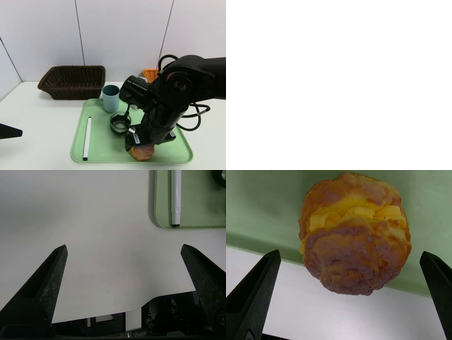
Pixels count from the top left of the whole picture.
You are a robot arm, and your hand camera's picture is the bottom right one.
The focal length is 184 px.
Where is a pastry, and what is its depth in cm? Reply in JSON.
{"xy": [353, 239], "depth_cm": 9.6}
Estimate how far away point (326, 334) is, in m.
0.235
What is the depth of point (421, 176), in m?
0.127
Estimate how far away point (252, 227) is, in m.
0.158
